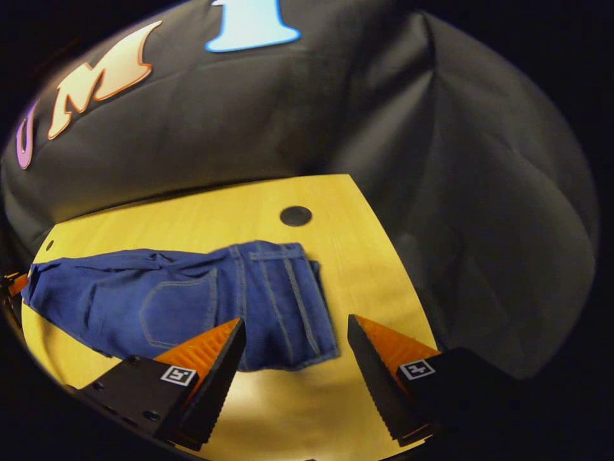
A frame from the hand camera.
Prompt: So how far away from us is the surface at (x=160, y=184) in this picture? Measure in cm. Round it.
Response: About 34 centimetres

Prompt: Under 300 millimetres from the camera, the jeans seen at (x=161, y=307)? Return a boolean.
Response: True

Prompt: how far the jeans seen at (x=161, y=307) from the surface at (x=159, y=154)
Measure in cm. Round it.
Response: About 32 centimetres

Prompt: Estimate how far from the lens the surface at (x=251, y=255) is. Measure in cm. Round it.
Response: About 24 centimetres

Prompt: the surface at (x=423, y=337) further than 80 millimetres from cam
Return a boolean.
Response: True

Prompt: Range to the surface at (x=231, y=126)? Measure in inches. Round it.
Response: About 12 inches

